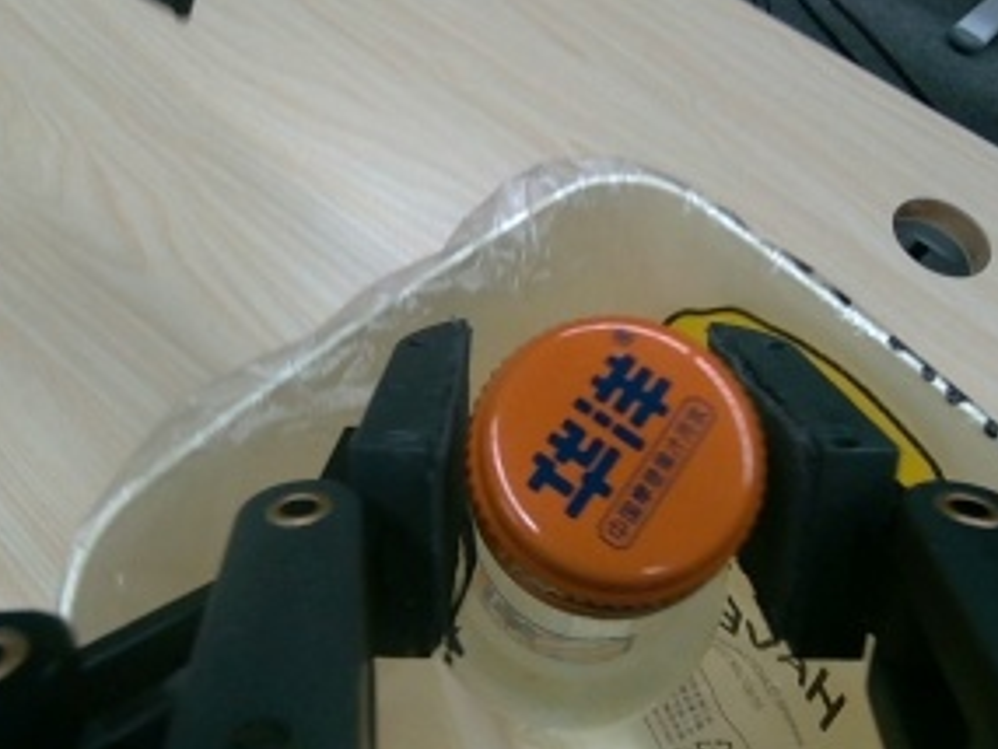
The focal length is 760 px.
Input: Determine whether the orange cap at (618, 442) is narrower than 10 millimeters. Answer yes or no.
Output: No.
